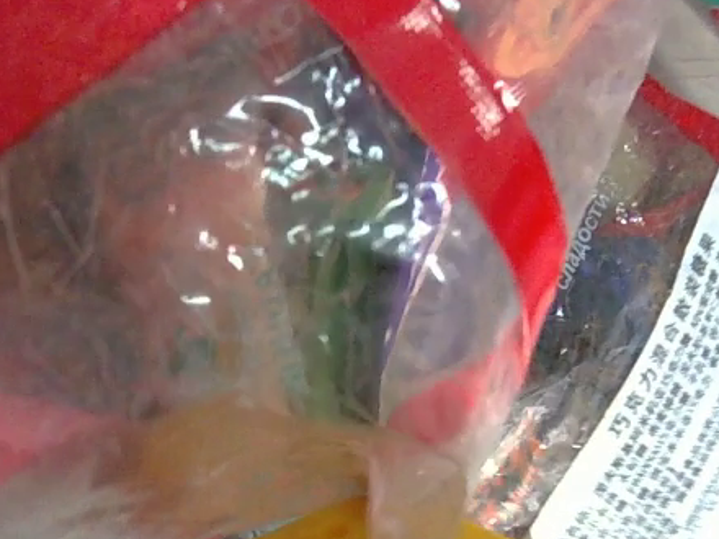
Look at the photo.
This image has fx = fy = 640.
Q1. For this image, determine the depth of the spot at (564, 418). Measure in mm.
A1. Roughly 112 mm from the viewpoint.

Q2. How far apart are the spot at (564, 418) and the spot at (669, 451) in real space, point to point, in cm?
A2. roughly 2.5 cm

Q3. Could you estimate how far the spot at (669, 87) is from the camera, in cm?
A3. Roughly 16.9 cm from the viewpoint.

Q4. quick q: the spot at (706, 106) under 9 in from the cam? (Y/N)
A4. Y

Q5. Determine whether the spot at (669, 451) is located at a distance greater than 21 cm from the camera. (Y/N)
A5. N

